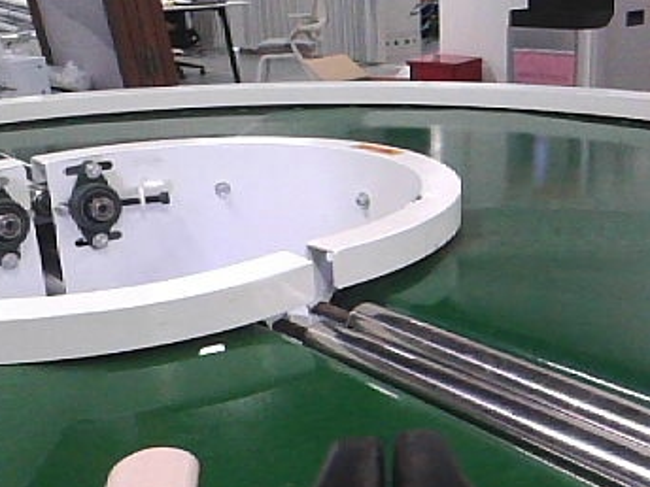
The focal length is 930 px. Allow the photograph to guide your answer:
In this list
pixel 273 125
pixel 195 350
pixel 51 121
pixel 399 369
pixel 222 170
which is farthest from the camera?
pixel 51 121

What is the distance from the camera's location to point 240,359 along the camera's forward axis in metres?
0.627

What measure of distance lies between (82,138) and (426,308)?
0.901 meters

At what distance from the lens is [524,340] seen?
2.093 ft

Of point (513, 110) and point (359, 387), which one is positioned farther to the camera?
point (513, 110)

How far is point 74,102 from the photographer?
1641mm

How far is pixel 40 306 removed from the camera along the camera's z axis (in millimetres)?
634

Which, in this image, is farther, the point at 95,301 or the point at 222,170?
the point at 222,170

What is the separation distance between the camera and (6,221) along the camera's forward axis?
3.464 ft

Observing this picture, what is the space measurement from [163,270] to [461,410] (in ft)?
2.308

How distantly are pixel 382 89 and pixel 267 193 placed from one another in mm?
578

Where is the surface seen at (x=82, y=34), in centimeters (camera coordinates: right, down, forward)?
(-55.4, -47.8, 220.4)

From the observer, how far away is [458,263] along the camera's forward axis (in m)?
0.803

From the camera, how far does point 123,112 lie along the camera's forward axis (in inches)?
65.62

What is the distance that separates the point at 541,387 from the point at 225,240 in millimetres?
671

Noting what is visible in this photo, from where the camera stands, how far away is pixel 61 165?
1.120m

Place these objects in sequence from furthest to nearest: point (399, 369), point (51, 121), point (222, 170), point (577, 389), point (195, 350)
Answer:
point (51, 121) → point (222, 170) → point (195, 350) → point (399, 369) → point (577, 389)

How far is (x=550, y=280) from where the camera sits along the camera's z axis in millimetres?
746

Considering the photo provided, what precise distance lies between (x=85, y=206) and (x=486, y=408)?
70.6cm

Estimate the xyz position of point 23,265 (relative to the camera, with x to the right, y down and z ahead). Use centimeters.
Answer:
(-34.2, 2.6, 109.2)

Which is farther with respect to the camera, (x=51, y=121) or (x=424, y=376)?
(x=51, y=121)

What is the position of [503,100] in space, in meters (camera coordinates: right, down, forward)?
(0.297, -0.237, 1.547)

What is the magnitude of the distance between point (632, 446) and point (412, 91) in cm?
121.7
